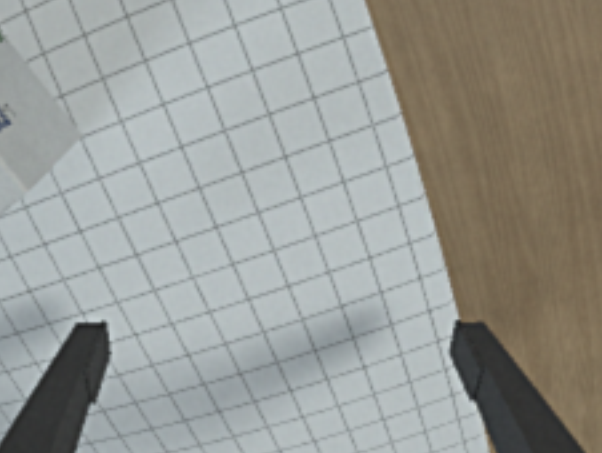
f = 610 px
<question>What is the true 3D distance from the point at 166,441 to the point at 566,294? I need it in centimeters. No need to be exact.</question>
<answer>86cm</answer>
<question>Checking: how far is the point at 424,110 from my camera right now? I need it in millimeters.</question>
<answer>796mm</answer>
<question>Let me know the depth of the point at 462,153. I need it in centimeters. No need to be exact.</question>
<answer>82cm</answer>
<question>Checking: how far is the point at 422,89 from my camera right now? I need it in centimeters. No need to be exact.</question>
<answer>78cm</answer>
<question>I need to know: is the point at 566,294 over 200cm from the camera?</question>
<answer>No</answer>
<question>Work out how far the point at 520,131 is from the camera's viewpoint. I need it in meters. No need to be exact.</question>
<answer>0.82m</answer>
